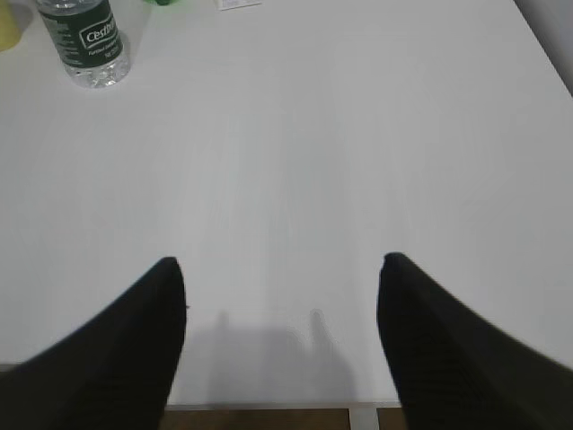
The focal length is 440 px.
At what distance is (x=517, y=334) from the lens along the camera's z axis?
290mm

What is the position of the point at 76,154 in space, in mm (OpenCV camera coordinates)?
(-176, -51, 371)

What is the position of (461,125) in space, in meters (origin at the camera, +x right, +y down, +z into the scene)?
(0.155, -0.080, 0.390)

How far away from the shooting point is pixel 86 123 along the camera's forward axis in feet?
1.281

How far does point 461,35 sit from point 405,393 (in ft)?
1.482

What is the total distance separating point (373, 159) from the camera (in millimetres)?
369

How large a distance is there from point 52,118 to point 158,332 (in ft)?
1.192

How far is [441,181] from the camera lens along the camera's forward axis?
0.357 metres

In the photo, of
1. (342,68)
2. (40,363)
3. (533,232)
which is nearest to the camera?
(40,363)

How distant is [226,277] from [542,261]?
225 mm

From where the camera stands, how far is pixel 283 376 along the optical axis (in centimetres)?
27.6

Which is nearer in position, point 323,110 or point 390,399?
point 390,399

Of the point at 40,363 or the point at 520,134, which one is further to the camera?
the point at 520,134

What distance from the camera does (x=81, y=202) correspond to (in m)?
0.344

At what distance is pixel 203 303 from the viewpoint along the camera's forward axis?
30.0 cm

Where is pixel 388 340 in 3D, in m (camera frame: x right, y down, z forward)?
(0.026, 0.032, 0.113)

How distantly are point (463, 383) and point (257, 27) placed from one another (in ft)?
1.515

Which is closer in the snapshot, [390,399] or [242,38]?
[390,399]

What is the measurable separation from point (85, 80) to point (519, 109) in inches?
15.67

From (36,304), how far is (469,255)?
0.988 ft

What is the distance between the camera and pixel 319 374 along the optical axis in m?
0.276

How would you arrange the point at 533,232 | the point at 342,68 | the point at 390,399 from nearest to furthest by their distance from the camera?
1. the point at 390,399
2. the point at 533,232
3. the point at 342,68

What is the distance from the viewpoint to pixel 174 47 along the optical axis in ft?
1.475
